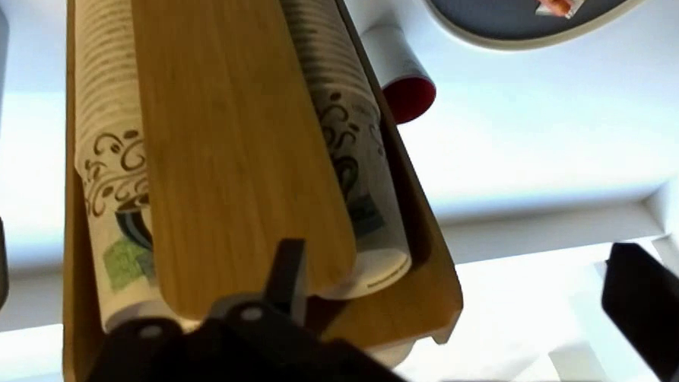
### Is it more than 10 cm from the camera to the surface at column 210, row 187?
yes

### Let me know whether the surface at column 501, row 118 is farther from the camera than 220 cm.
no

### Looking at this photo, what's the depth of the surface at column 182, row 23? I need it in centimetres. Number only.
34.8

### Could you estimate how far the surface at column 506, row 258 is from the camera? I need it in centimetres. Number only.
126.6

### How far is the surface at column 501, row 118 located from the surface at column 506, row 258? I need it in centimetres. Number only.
40.9

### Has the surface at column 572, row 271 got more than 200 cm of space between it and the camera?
no

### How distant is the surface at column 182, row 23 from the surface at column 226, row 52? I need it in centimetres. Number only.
3.7

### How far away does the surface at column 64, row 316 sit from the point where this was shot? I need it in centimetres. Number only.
31.1

